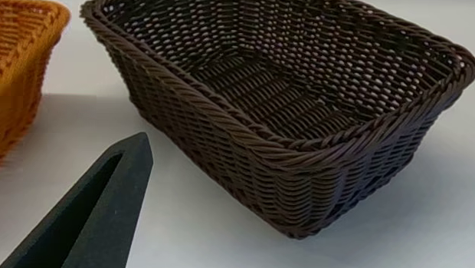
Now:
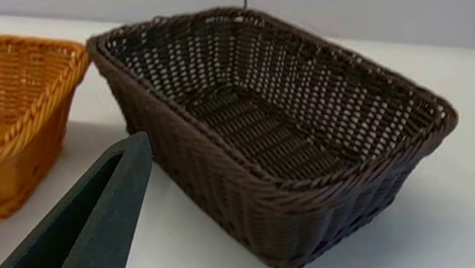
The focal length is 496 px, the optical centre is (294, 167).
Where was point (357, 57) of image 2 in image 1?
[367, 9]
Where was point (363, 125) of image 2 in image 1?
[377, 81]
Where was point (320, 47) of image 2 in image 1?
[328, 0]
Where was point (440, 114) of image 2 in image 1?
[459, 64]
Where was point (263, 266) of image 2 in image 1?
[276, 232]
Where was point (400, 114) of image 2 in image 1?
[415, 67]
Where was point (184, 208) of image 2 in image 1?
[192, 176]
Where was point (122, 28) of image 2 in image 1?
out of view
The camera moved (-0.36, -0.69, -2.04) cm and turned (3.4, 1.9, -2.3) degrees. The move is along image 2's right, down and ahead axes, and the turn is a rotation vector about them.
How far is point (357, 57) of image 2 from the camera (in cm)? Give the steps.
In image 1: (367, 9)
Lens distortion: small
With the camera's turn undone = (367, 9) rotated by (-3.4, -1.9, 2.3) degrees = (355, 44)
Shift in y = 44 - 57 = -13 px
Pixels from centre = 44 - 167 = -123 px
Depth = (focal length · move down - pixels from centre · move ahead) / shift = (496 · (-0.69) - (-123) · (-2.04)) / (-13) = (-342.24 - 250.92) / (-13) = -593.16 / (-13) = 45.6 cm
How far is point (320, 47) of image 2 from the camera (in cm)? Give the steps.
In image 1: (328, 0)
Lens distortion: small
With the camera's turn undone = (328, 0) rotated by (-3.4, -1.9, 2.3) degrees = (317, 34)
Shift in y = 34 - 47 = -13 px
Pixels from centre = 34 - 167 = -133 px
Depth = (focal length · move down - pixels from centre · move ahead) / shift = (496 · (-0.69) - (-133) · (-2.04)) / (-13) = (-342.24 - 271.32) / (-13) = -613.56 / (-13) = 47.2 cm
